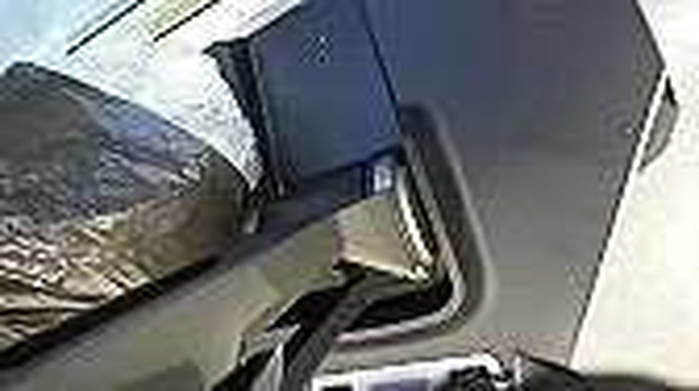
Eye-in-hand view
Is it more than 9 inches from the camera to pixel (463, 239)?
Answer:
yes
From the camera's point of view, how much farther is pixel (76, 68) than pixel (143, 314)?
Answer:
8.0 inches more distance.
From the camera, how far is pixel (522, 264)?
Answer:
The depth is 13.9 inches.
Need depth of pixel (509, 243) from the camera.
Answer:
It's about 14.1 inches away.
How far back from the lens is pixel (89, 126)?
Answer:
Estimated at 11.8 inches.
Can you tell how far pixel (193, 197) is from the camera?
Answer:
Approximately 12.5 inches.
